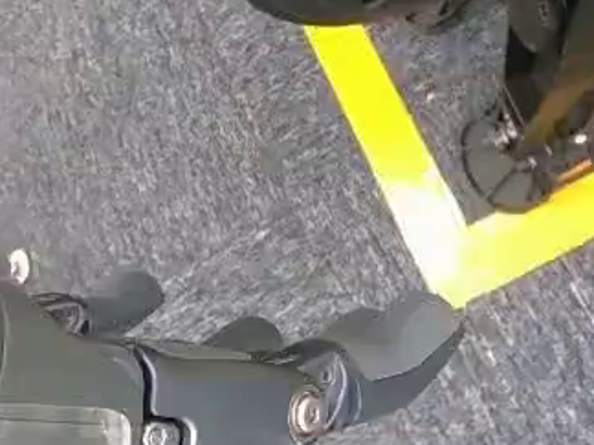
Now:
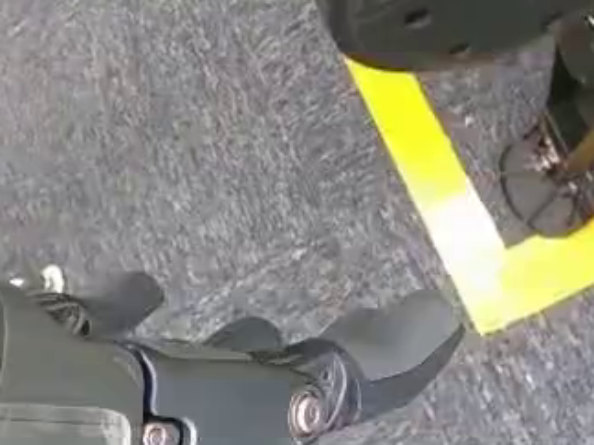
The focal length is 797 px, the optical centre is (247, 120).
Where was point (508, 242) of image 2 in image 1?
[469, 218]
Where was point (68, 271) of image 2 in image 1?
[34, 256]
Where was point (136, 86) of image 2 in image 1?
[101, 68]
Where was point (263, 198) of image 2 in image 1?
[227, 178]
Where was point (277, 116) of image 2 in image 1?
[242, 95]
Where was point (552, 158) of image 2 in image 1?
[511, 132]
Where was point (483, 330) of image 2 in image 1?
[444, 307]
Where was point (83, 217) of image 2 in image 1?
[48, 200]
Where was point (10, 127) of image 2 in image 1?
out of view
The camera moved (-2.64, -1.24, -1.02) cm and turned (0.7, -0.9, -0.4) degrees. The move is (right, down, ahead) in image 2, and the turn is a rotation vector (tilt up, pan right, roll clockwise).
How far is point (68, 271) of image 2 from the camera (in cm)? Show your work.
In image 1: (34, 256)
Lens distortion: small
With the camera's turn undone = (34, 256) rotated by (-0.7, 0.9, 0.4) degrees = (46, 264)
Disparity in x = 46 - 68 = -22 px
Pixels from centre = 46 - 247 = -201 px
Depth = (focal length · move right - pixels from centre · move ahead) / disparity = (797 · (-2.64) - (-201) · (-1.02)) / (-22) = (-2104.08 - 205.02) / (-22) = -2309.1 / (-22) = 105.0 cm
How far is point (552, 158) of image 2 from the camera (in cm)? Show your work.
In image 1: (511, 132)
Lens distortion: small
With the camera's turn undone = (511, 132) rotated by (-0.7, 0.9, 0.4) degrees = (525, 144)
Disparity in x = 525 - 552 = -27 px
Pixels from centre = 525 - 247 = 278 px
Depth = (focal length · move right - pixels from centre · move ahead) / disparity = (797 · (-2.64) - 278 · (-1.02)) / (-27) = (-2104.08 - (-283.56)) / (-27) = -1820.52 / (-27) = 67.4 cm
